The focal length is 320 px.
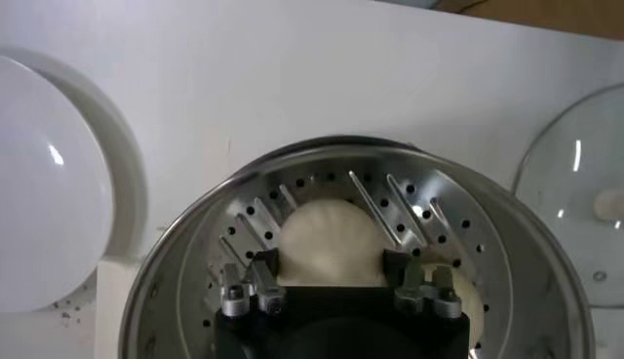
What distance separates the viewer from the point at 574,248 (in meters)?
0.408

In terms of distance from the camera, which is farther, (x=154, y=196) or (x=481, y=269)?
(x=154, y=196)

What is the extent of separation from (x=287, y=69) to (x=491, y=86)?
0.243 metres

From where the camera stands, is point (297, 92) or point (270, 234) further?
point (297, 92)

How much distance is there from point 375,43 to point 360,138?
9.19 inches

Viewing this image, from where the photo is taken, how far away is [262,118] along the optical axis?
1.257 ft

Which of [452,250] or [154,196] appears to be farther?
[154,196]

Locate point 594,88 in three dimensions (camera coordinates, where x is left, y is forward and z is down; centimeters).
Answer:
(-33.2, 37.7, -11.0)

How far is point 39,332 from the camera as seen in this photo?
437 millimetres

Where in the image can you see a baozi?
(329, 242)

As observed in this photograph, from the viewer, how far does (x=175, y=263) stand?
0.769 ft

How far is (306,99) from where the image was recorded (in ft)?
1.243

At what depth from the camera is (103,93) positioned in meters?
0.377

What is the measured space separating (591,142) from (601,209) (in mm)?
80

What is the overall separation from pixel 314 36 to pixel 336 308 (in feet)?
1.019

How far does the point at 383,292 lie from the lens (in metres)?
0.166

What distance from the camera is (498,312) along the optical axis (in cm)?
26.7

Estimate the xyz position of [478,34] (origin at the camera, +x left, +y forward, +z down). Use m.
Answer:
(-0.188, 0.366, -0.169)
